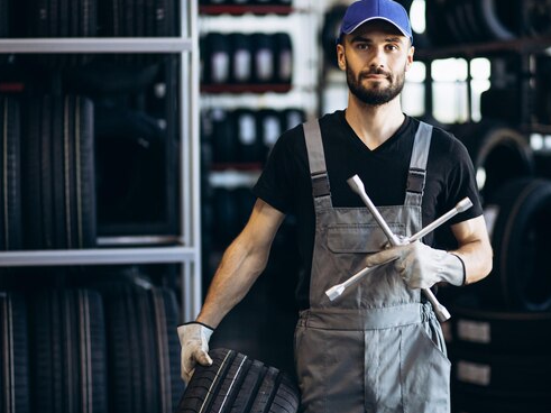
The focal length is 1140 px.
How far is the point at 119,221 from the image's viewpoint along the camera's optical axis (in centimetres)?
472

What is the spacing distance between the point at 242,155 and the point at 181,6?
5589 millimetres

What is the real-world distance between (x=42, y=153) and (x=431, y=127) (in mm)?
1622

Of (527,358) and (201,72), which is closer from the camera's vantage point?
(527,358)

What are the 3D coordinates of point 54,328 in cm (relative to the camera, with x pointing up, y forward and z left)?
(-42, 395, 76)

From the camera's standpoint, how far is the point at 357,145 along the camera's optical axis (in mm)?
2852

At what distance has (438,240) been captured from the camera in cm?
414

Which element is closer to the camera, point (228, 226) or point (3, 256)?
point (3, 256)

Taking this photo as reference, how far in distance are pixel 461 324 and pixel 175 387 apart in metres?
1.76

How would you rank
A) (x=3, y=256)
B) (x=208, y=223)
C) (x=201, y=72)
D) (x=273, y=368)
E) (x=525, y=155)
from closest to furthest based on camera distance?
(x=273, y=368) < (x=3, y=256) < (x=525, y=155) < (x=208, y=223) < (x=201, y=72)

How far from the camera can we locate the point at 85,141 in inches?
157

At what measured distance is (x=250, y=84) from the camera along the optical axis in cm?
995

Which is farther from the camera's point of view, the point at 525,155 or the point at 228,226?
the point at 228,226

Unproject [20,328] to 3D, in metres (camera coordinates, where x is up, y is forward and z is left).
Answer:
(-0.42, 3.95, 0.88)

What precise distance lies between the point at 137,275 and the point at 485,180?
2452 mm

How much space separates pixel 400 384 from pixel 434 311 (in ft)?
0.76

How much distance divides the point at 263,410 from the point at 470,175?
79 centimetres

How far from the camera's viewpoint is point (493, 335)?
16.8 feet

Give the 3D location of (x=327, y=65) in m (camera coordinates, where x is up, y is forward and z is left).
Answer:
(1.31, 10.68, -0.48)

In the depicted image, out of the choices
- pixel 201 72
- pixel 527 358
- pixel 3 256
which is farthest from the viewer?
pixel 201 72

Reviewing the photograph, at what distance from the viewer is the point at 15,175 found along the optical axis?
3960 mm

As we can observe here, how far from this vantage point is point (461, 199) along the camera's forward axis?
9.54ft

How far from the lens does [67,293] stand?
13.3 feet
